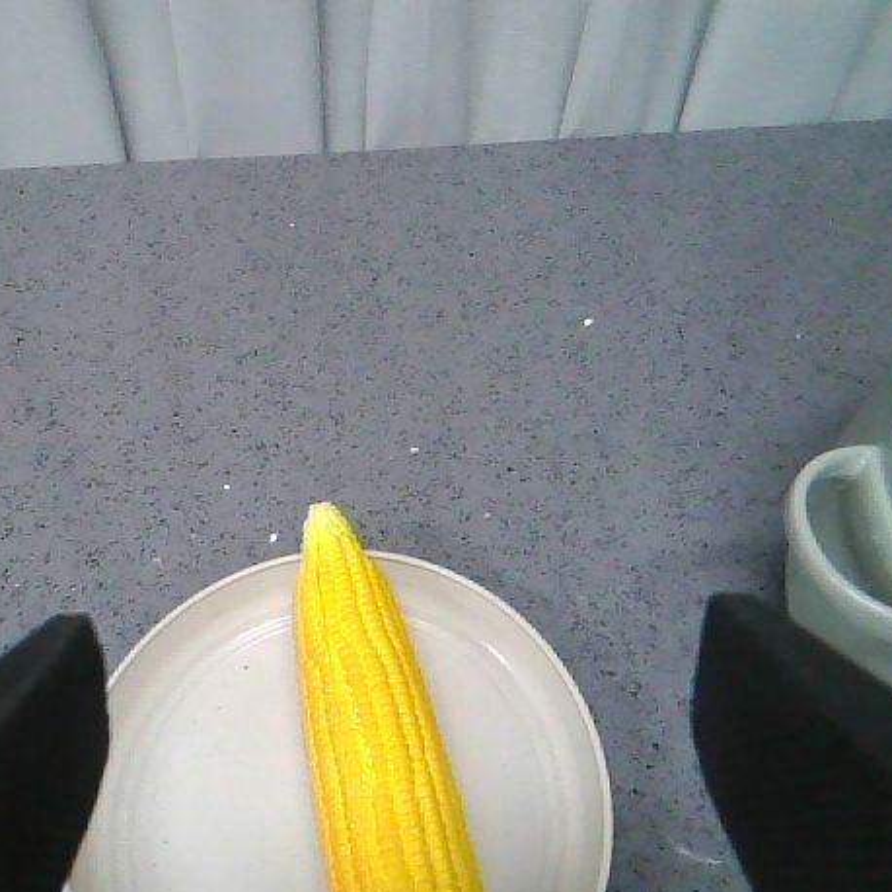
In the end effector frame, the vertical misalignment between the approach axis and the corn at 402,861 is 17.0cm down.
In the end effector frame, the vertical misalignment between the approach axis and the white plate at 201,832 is 19.7cm down.
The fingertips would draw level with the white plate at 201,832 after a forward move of 17.6cm.
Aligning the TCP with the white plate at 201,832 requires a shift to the left.
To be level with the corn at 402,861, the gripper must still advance 13.5cm.
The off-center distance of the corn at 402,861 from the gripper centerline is 0.3cm right.
